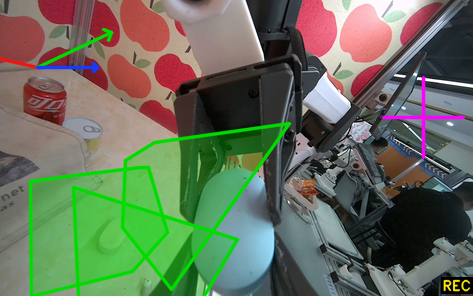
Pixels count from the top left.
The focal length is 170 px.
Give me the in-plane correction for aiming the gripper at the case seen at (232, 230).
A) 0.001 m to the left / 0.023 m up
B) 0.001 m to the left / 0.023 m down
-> A) 0.001 m to the left / 0.023 m up
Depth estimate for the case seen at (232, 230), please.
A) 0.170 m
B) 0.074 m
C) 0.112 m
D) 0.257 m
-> B) 0.074 m
